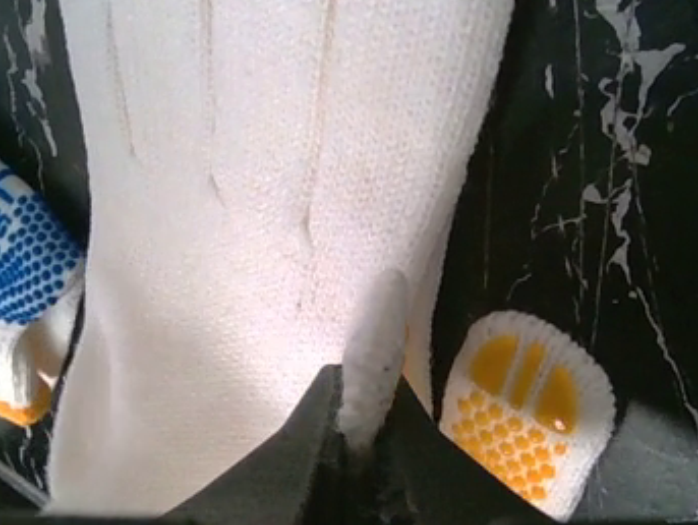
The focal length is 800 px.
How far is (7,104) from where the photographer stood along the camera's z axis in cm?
26.0

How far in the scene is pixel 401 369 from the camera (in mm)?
144

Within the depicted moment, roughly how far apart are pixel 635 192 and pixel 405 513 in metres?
0.069

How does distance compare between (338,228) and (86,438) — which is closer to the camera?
(338,228)

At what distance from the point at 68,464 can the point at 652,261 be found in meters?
0.168

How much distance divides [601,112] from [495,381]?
55 millimetres

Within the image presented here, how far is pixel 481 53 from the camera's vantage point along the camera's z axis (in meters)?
0.127

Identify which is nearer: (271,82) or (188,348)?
(271,82)

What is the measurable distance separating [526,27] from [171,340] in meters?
0.115

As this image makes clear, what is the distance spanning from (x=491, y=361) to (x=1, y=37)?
186mm

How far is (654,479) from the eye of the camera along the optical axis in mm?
140

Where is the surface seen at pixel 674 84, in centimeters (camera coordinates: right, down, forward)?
(4.7, -2.6, 11.4)

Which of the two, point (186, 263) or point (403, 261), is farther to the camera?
point (186, 263)

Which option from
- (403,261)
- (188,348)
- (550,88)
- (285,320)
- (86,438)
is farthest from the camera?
(86,438)

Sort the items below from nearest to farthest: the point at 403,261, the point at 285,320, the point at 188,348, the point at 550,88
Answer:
the point at 550,88 < the point at 403,261 < the point at 285,320 < the point at 188,348

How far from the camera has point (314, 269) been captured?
0.529 feet

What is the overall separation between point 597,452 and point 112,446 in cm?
13.0

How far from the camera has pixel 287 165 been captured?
157 millimetres

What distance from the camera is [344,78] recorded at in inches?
5.58

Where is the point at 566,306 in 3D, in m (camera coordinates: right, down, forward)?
(0.039, 0.008, 0.140)

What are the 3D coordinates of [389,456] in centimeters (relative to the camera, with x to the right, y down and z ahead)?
(0.5, 2.4, 10.0)

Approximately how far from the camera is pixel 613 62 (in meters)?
0.119

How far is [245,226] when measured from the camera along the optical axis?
0.170m
